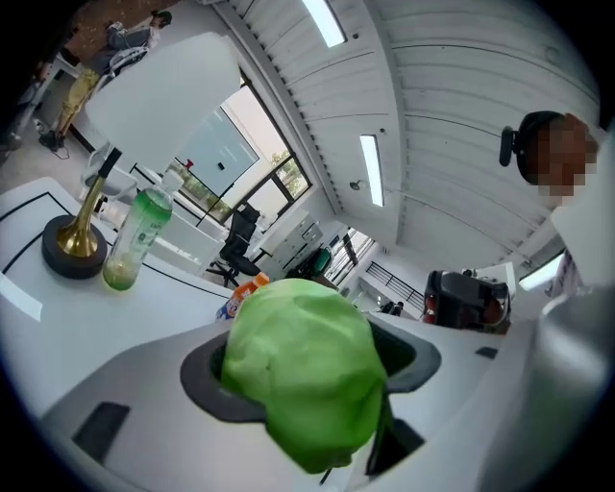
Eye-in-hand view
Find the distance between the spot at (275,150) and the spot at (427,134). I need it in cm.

267.0 centimeters

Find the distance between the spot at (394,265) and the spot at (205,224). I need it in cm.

585.4 centimeters

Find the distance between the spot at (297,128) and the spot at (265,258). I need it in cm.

269.2 centimeters

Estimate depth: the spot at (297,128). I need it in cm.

227.0 centimeters

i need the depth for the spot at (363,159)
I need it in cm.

211.9 centimeters

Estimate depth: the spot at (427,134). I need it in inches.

42.7 inches

